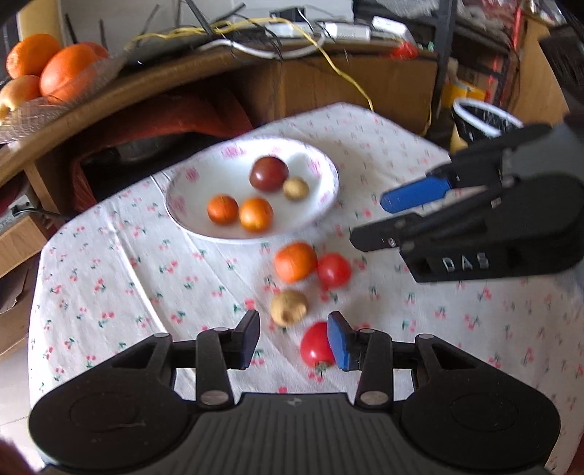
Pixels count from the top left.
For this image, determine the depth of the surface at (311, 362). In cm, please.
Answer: 16.8 centimetres.
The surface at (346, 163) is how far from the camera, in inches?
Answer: 13.1 inches.
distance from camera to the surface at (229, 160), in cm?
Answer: 31.3 centimetres.
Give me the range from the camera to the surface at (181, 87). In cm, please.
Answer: 40.2 centimetres.
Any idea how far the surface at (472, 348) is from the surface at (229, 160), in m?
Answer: 0.322 metres.
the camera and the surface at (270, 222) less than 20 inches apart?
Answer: Yes.
